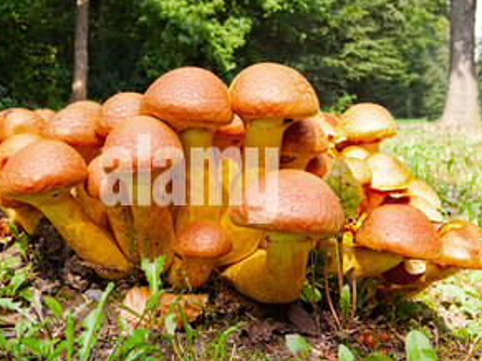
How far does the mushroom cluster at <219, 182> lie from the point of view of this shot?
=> About 39.5 cm.
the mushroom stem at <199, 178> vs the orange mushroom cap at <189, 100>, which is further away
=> The mushroom stem.
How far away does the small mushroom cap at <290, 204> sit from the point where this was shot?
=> About 30.8 cm.
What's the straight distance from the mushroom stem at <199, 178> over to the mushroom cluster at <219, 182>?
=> About 1.7 cm.
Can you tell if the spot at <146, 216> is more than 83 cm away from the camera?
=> Nope.
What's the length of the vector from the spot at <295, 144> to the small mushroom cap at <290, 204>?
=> About 11.0 cm.
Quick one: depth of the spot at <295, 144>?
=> About 40.4 cm.
